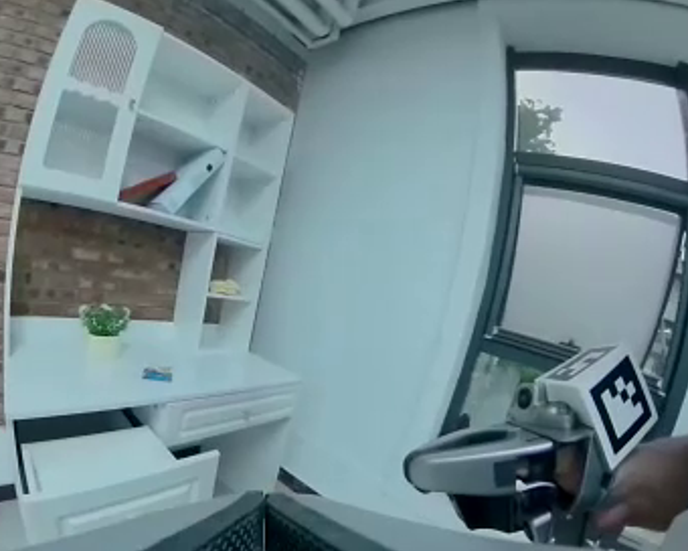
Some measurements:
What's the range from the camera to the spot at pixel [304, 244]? Estimated at 1.66 meters.
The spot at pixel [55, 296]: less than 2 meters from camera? Yes
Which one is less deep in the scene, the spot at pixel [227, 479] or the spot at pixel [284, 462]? That would be the spot at pixel [227, 479].
